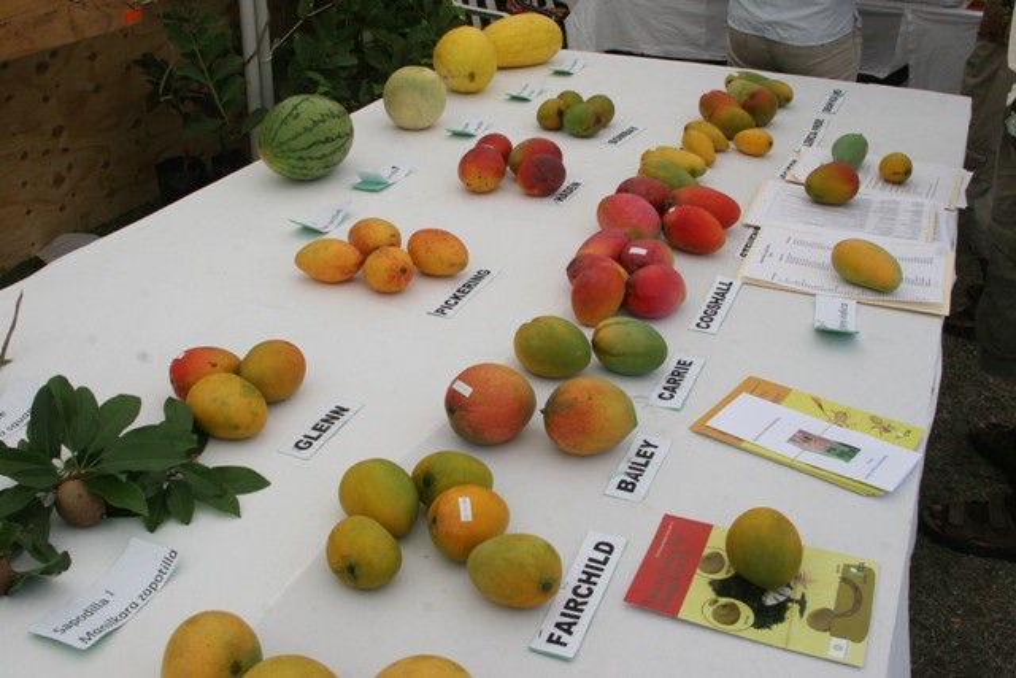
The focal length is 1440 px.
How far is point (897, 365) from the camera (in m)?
1.708
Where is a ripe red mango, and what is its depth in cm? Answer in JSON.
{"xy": [708, 202], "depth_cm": 197.7}
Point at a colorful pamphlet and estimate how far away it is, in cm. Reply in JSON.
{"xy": [751, 607], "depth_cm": 137.3}
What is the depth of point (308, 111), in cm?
214.2
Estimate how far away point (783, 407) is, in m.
1.622
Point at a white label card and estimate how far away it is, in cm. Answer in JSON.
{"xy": [111, 596], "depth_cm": 137.7}
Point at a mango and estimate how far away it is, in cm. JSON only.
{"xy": [588, 416], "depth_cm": 151.3}
